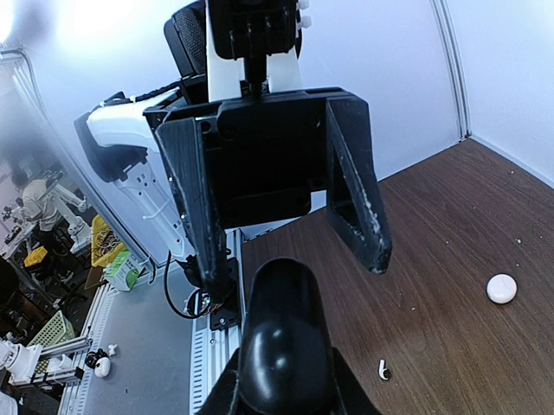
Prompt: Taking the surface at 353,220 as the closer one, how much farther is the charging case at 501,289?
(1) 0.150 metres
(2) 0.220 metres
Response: 2

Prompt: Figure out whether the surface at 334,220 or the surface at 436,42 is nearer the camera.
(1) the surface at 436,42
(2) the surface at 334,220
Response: 2

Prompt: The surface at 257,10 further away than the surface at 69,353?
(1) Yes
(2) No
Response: 2

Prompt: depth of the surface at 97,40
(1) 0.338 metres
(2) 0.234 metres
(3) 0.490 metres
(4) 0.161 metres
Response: 3

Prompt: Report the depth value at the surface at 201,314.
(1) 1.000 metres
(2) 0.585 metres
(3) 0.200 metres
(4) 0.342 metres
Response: 2

